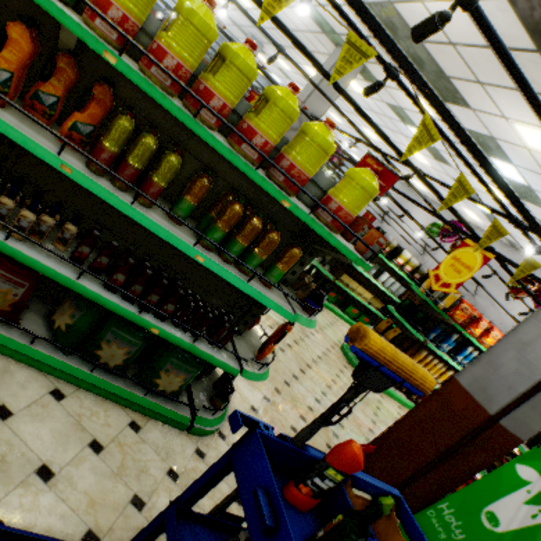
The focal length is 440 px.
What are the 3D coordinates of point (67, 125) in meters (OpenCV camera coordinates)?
(-1.15, -0.81, 2.43)

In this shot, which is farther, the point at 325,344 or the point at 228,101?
the point at 325,344

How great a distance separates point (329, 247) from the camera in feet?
10.7

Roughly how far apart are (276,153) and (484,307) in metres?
16.1

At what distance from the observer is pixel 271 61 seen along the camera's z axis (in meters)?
8.03

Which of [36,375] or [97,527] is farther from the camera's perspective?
[36,375]

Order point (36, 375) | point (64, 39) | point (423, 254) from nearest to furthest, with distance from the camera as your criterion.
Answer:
point (64, 39), point (36, 375), point (423, 254)

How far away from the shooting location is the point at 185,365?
3.26 metres

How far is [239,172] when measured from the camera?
321 centimetres

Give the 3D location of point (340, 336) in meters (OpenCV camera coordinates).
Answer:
(1.57, 1.59, 10.72)

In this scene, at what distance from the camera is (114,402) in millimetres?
3112

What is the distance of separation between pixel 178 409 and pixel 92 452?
0.88m

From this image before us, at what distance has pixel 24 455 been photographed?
7.28 feet

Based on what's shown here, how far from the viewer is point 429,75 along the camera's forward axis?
966cm

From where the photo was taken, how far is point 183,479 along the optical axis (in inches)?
119

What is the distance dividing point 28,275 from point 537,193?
438 inches

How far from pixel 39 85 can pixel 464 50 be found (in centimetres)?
723

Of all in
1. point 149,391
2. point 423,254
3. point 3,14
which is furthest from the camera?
point 423,254

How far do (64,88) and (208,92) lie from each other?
0.80 metres

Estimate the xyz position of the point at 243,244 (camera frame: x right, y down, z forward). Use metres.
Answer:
(-0.20, -0.16, 2.96)

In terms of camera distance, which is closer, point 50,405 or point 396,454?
point 50,405

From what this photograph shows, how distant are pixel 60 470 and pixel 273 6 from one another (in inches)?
112

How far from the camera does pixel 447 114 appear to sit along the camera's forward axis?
3160 millimetres
